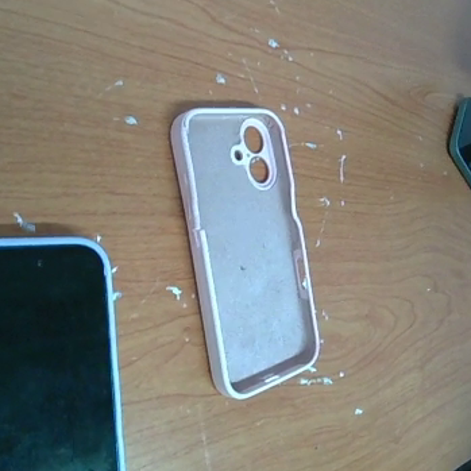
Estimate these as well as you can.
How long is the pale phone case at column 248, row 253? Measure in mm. 153 mm
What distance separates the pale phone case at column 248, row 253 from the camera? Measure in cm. 29 cm
